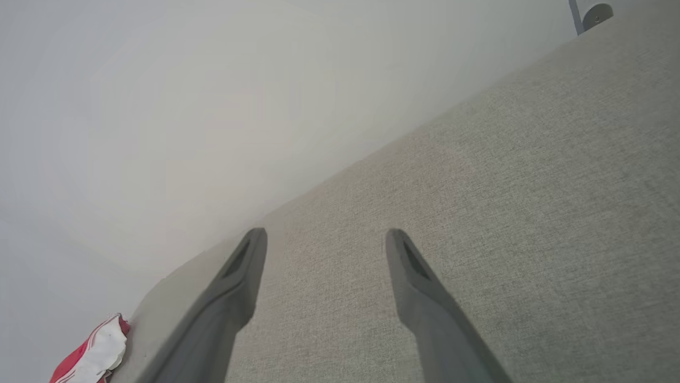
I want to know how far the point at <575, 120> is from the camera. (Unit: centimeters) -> 21.9
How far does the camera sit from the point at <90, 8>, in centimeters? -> 44.0
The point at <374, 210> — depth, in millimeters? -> 292
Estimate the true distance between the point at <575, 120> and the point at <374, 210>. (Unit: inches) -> 6.6
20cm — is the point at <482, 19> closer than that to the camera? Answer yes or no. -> No.
